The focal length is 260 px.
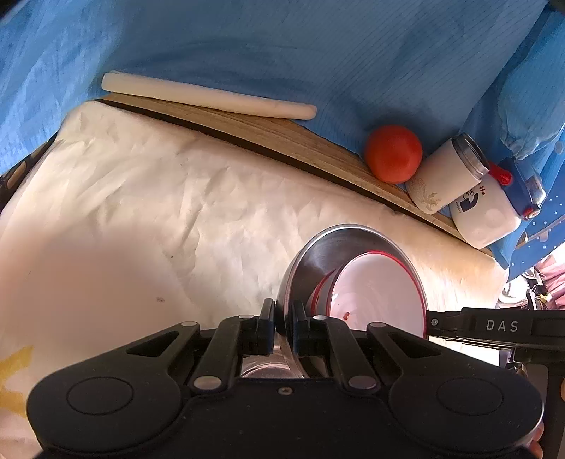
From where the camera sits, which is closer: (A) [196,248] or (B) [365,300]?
(B) [365,300]

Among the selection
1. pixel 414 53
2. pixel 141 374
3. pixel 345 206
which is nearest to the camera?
pixel 141 374

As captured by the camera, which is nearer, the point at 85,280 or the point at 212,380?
the point at 212,380

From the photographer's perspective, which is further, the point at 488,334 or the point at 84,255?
the point at 84,255

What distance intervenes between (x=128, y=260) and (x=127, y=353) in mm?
150

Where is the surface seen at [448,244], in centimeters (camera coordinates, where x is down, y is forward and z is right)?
(0.6, 37.6, 27.1)

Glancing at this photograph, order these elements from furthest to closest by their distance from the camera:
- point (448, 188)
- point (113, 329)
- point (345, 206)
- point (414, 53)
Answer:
point (345, 206) > point (448, 188) > point (414, 53) > point (113, 329)

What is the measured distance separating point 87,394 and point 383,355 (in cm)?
8.6

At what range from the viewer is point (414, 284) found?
0.167m

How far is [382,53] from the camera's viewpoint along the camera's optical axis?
0.700 ft

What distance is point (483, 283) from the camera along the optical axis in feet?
1.266

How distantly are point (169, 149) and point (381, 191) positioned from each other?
0.814 ft

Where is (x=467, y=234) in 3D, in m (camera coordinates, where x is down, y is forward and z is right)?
(-0.009, 0.327, 0.275)

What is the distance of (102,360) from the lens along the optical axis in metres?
0.057

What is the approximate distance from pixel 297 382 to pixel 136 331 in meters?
0.159

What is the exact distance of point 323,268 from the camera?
15.1 centimetres

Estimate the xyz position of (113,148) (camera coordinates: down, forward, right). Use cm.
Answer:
(-9.9, 22.6, -18.3)

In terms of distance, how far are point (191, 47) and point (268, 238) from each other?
21.7cm

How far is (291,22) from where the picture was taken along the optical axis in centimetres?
18.9

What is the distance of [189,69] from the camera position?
0.218 metres

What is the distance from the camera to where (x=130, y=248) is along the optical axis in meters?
0.196

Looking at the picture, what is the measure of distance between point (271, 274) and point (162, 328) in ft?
0.376

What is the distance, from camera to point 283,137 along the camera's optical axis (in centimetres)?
25.5
